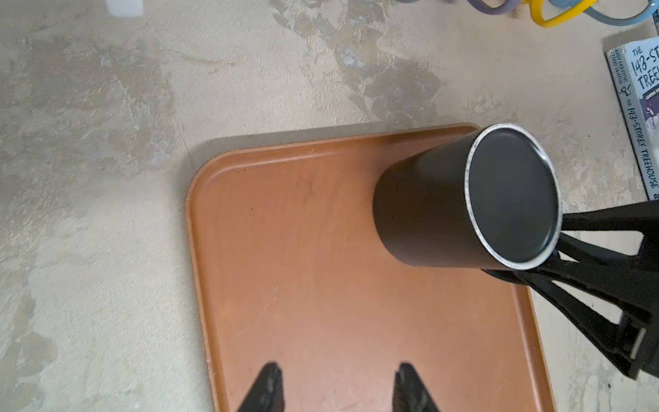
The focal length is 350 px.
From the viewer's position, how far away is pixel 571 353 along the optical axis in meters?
0.349

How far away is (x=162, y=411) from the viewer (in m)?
0.211

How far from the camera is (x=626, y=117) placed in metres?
0.427

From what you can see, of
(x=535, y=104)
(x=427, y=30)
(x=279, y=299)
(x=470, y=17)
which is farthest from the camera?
(x=535, y=104)

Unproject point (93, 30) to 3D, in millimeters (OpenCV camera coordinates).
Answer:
(-144, -101, 214)

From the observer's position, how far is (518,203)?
0.203 m

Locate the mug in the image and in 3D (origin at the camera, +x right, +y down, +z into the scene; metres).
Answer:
(425, 207), at (0.060, 0.000, 0.217)

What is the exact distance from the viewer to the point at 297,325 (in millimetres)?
242

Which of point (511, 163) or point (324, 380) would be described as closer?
point (511, 163)

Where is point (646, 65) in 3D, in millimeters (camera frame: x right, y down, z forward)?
(407, -169, 425)

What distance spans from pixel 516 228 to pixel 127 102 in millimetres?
242

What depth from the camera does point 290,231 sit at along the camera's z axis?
0.246 m

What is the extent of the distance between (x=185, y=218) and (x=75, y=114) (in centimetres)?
8.4

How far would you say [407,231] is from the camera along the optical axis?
24.0 centimetres

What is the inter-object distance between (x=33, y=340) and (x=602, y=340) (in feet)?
1.022

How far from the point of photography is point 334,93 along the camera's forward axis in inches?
10.75

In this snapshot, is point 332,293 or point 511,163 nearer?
point 511,163

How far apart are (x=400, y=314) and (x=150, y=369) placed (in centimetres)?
17.0
